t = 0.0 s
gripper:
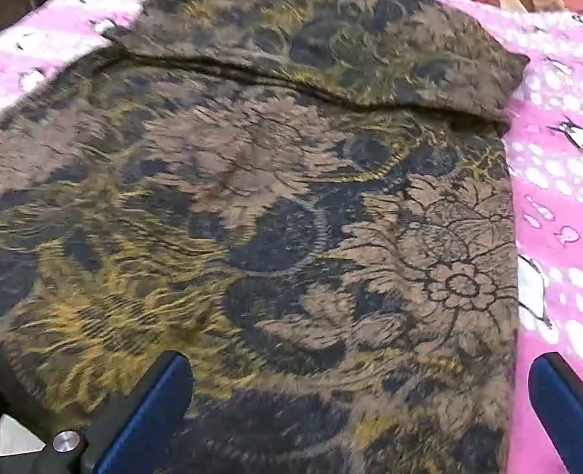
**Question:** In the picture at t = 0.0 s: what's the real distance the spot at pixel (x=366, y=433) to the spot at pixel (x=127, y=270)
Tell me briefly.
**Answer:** My estimate is 4.8 inches.

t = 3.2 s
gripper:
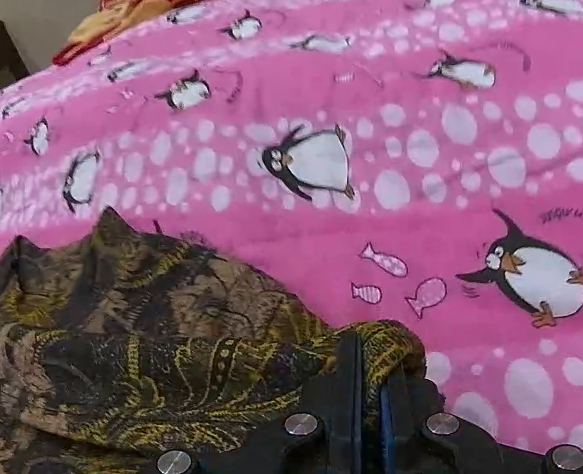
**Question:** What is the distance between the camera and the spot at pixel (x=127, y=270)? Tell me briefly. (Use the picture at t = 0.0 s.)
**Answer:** That's 6.9 inches.

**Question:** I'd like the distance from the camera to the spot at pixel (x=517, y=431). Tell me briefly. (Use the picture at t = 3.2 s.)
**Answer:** Around 4.6 inches.

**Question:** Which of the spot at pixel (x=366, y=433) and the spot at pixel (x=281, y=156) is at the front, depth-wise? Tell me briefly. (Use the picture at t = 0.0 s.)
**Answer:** The spot at pixel (x=366, y=433).

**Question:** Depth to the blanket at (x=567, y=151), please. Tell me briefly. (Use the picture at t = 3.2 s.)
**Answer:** That's 6.2 inches.

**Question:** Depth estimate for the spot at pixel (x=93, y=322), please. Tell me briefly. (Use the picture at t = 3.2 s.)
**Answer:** Roughly 8.3 inches from the viewpoint.

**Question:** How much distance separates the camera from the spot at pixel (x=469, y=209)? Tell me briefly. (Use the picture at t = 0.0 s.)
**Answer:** The spot at pixel (x=469, y=209) sits about 8.1 inches away.

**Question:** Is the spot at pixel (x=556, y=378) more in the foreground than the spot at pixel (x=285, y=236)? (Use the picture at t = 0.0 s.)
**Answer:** Yes

